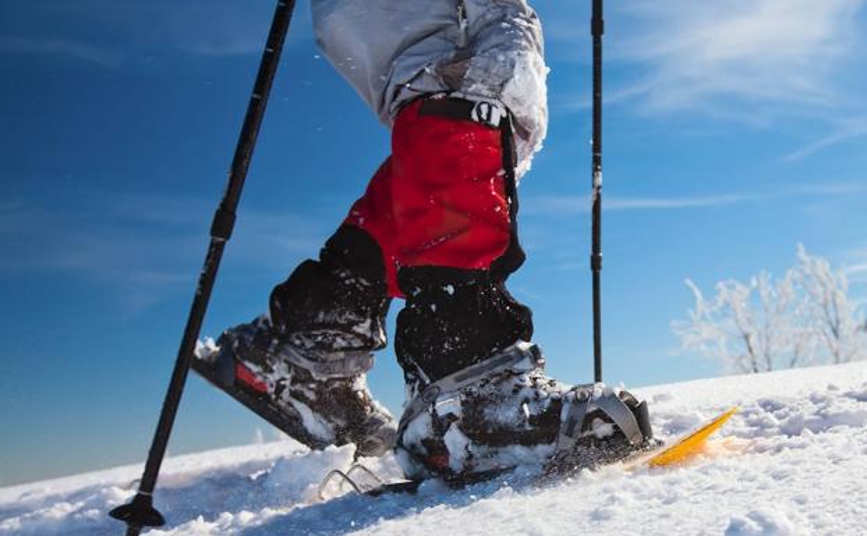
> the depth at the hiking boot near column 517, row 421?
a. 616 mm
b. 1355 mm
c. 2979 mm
b. 1355 mm
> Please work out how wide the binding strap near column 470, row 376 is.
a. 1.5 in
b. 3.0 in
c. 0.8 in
c. 0.8 in
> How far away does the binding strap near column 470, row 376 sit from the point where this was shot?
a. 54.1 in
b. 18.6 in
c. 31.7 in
a. 54.1 in
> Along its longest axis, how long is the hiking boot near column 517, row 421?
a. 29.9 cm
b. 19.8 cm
a. 29.9 cm
